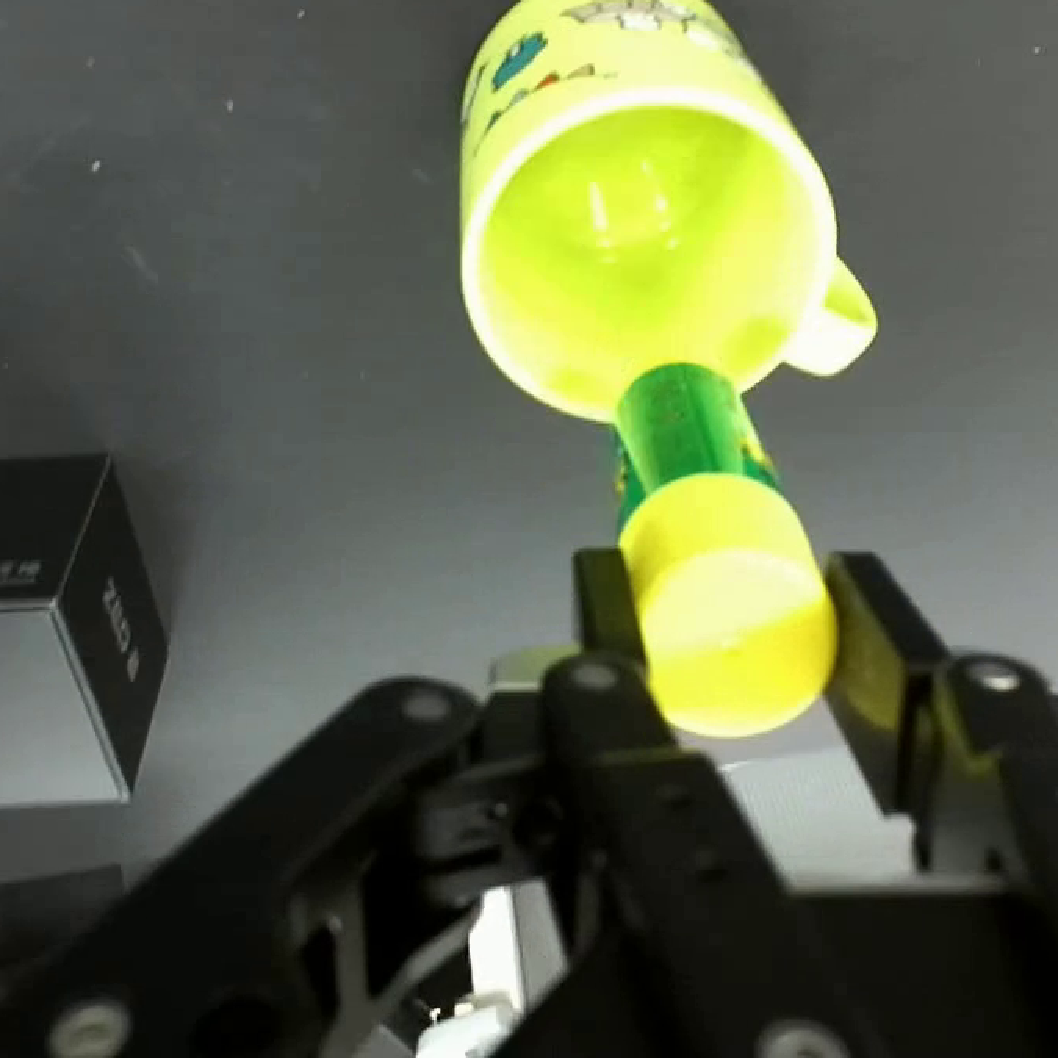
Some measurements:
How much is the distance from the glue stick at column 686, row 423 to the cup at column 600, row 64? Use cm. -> ~10.3cm.
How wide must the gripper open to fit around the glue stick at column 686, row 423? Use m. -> ~0.026m.
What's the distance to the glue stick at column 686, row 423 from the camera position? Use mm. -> ~195mm.
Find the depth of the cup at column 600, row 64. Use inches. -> ~10.0in.
